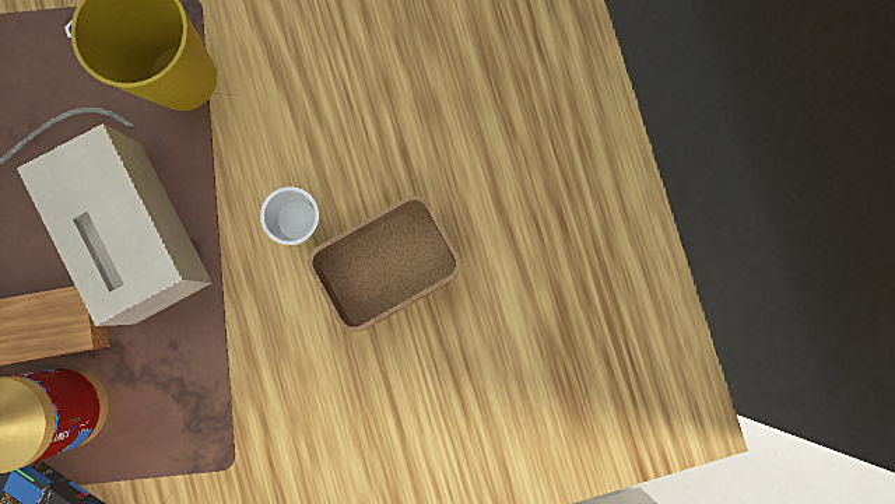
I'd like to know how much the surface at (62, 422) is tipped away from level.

About 90 deg

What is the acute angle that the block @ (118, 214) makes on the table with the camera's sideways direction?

About 62 deg

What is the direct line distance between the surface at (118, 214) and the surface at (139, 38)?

About 15.5 centimeters

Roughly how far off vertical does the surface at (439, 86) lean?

About 90 deg

